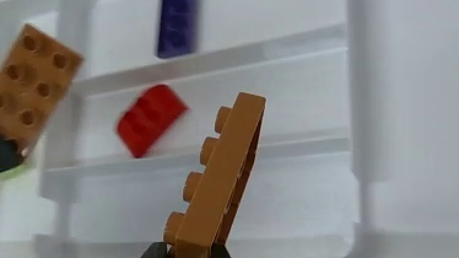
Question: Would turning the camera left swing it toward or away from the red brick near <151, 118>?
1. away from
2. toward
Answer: 2.

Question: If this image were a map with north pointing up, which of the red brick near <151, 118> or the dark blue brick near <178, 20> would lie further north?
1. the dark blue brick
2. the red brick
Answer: 1.

